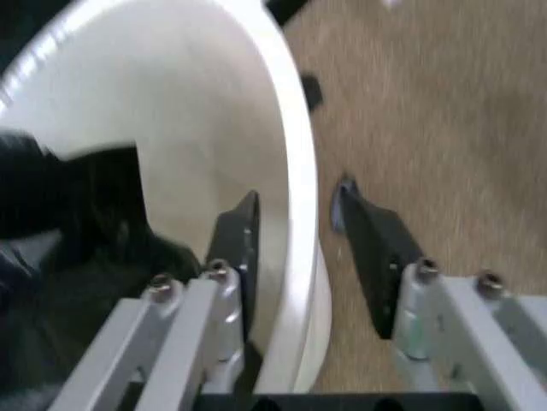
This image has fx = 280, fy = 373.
- Does point (30, 95) appear deeper in the image than point (343, 330)? (yes/no)
- No.
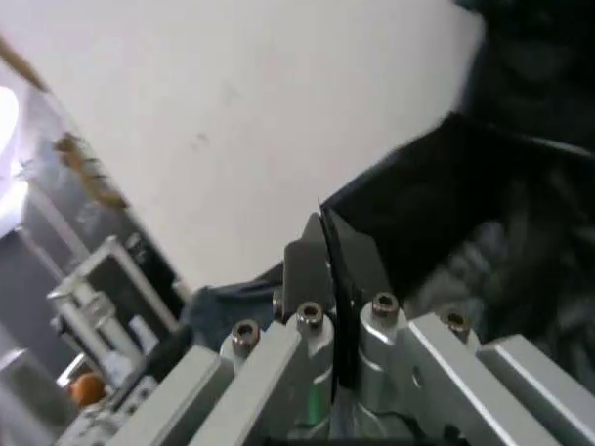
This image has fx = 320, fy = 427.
- Does point (281, 47) appear deeper in the image than point (46, 405)? (yes/no)
- No.
